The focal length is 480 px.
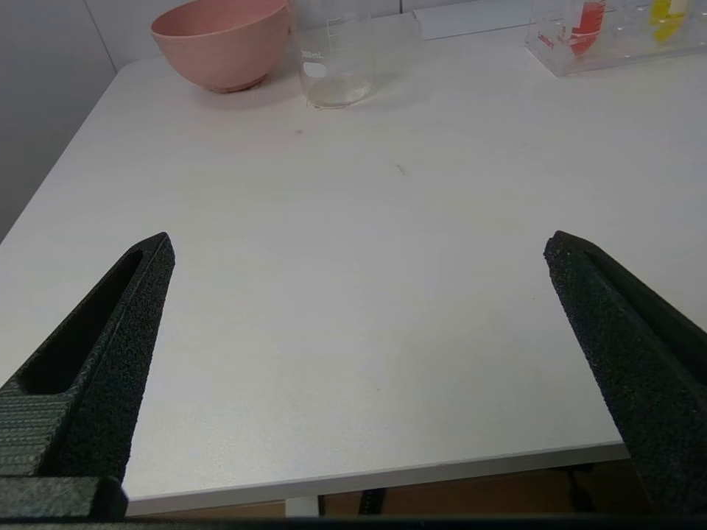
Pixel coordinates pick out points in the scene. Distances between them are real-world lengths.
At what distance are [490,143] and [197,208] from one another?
23.3 cm

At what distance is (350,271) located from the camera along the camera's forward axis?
297 millimetres

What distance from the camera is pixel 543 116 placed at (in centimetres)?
39.1

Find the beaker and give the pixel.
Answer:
(336, 62)

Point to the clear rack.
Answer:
[654, 46]

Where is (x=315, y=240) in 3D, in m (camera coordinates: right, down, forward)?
(-0.026, -0.017, 0.321)

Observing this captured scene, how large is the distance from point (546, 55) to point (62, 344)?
49.0 cm

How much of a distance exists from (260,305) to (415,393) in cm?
10.8

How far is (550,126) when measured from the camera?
0.380m

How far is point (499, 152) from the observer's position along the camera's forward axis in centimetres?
36.6

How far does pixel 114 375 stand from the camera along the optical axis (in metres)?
0.083

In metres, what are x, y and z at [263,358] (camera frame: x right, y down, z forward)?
(-0.050, 0.052, 0.260)

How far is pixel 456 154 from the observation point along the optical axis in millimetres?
370

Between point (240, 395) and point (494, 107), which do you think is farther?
point (494, 107)

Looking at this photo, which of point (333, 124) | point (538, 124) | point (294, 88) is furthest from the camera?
point (294, 88)

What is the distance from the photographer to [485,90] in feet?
1.415

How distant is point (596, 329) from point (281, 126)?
37.7cm

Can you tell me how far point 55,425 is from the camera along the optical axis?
6.5 centimetres

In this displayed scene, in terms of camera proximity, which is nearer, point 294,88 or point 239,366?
point 239,366
